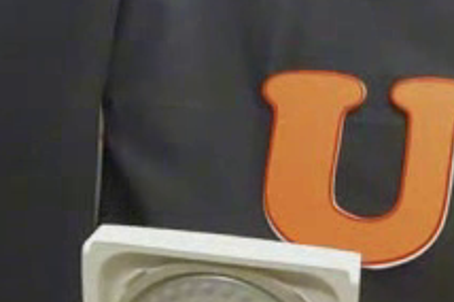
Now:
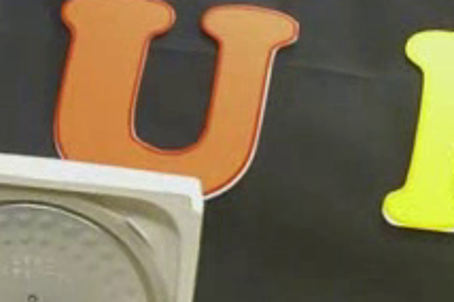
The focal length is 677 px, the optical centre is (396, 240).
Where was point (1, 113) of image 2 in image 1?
[215, 187]
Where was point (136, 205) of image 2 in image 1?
[301, 277]
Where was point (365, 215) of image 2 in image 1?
out of view
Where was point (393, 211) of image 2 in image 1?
out of view
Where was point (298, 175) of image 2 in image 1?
out of view
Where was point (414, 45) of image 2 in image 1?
out of view
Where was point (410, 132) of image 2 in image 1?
out of view
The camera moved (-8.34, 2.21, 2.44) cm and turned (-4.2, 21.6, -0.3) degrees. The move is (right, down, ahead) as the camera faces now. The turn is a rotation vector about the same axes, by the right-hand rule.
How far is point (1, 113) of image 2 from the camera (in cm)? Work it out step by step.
Same point in image 1: (215, 187)
Lens distortion: too large to triangulate
Depth by eye ≈ 73.5 cm
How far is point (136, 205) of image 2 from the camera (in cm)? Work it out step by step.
Same point in image 1: (301, 277)
Lens distortion: too large to triangulate
Depth by eye ≈ 40.8 cm
